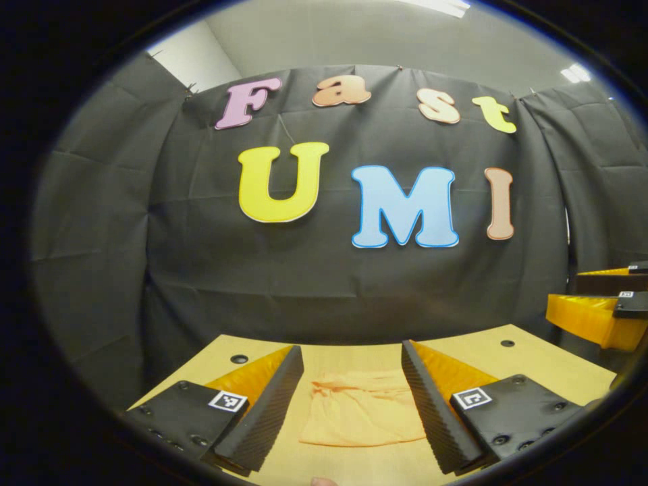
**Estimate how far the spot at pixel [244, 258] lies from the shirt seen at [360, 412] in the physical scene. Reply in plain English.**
That's roughly 649 millimetres.

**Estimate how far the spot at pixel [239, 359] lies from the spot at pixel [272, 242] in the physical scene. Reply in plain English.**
That's roughly 455 millimetres.

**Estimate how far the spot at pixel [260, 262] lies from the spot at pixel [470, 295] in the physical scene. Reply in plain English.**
That's roughly 766 millimetres.

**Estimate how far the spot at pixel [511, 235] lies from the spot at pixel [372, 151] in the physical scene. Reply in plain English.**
That's roughly 643 millimetres.

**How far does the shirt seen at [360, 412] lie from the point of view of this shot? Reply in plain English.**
Close to 309 millimetres.

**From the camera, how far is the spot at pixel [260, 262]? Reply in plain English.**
738 millimetres or so.

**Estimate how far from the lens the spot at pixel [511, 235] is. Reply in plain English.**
Somewhere near 583 millimetres.

